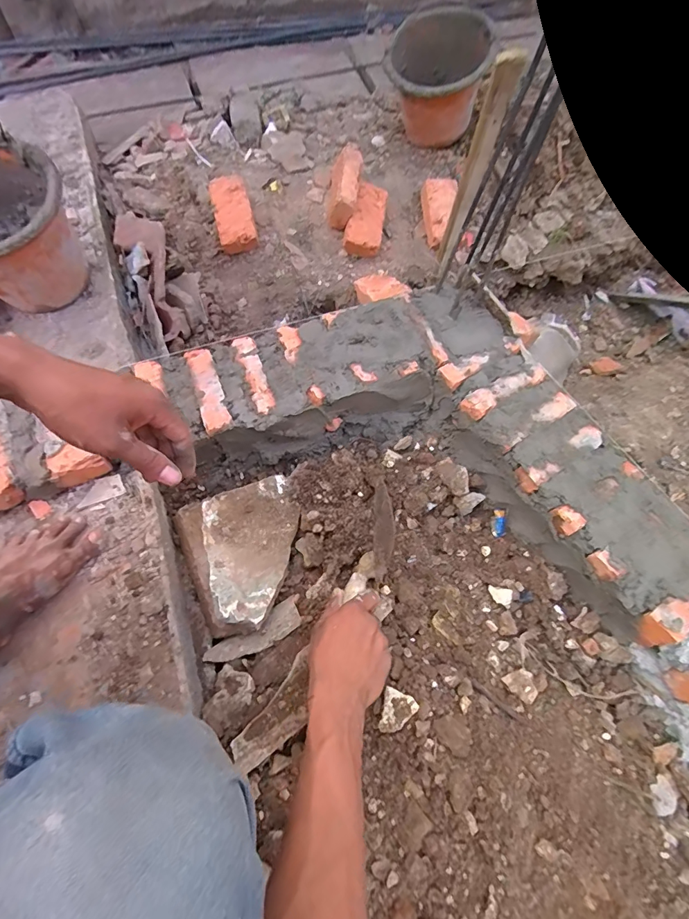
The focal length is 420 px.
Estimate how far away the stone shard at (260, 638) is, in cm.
61.0
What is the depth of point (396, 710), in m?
0.53
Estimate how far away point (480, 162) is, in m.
0.60
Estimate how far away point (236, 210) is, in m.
0.87
